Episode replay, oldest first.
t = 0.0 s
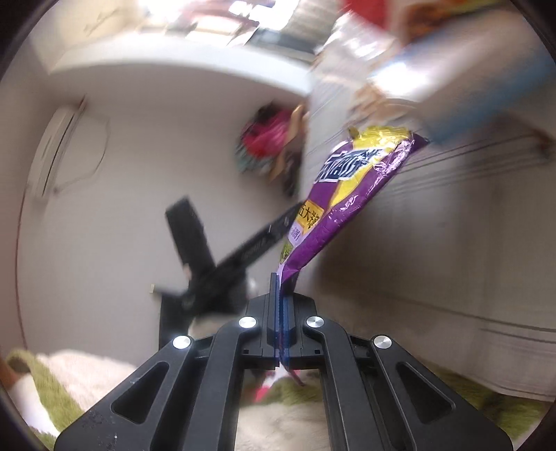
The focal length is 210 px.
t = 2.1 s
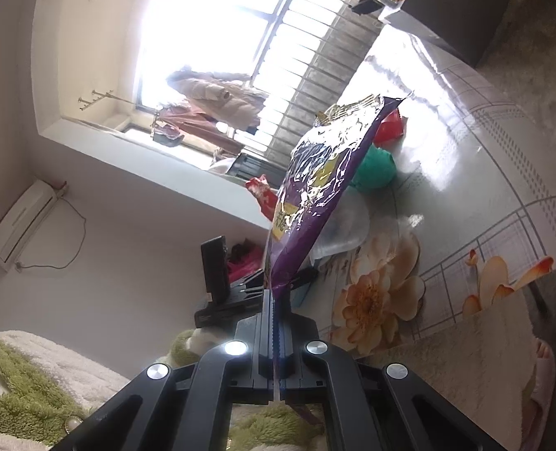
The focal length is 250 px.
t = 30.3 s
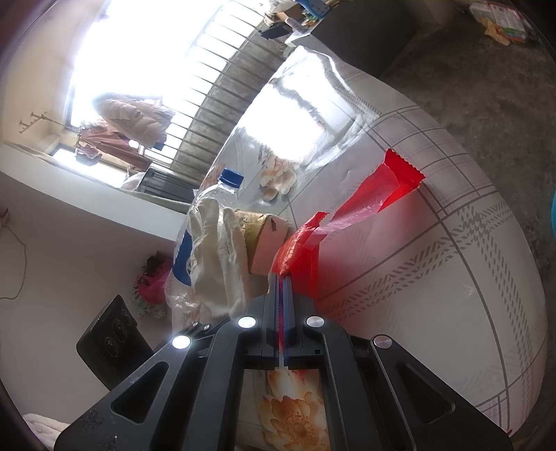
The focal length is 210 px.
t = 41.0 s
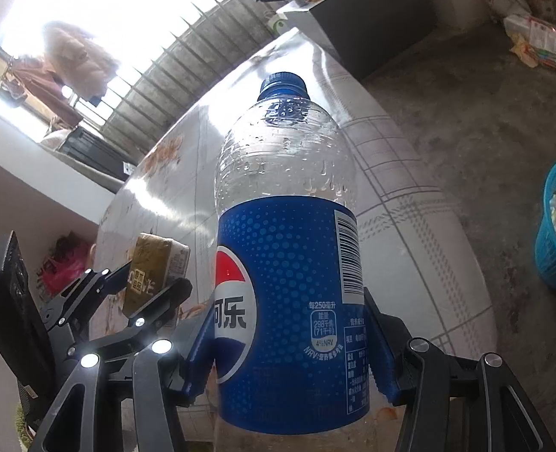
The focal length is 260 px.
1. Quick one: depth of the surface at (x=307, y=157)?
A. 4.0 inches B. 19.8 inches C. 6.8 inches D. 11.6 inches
A
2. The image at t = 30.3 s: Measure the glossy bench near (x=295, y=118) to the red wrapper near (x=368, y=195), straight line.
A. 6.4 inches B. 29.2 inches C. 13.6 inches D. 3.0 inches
A
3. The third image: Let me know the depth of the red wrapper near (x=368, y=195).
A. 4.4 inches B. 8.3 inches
A
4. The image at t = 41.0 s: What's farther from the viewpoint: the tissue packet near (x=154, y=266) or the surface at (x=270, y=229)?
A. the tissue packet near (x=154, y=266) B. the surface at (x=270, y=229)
A
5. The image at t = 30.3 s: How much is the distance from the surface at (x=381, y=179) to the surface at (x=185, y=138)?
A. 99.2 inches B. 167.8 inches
A
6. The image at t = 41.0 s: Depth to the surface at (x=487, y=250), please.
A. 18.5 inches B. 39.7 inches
A
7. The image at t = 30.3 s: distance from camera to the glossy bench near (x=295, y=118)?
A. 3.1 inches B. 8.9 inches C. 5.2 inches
B
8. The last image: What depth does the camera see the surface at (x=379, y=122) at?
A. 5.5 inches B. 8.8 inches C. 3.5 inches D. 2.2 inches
B
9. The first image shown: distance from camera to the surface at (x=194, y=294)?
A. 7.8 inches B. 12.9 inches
A
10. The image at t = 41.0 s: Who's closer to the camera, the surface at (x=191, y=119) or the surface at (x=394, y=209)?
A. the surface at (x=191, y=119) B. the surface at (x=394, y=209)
B
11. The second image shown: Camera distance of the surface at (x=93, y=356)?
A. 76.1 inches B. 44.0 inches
B
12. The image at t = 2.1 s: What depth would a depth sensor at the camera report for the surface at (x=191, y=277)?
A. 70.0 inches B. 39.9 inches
A
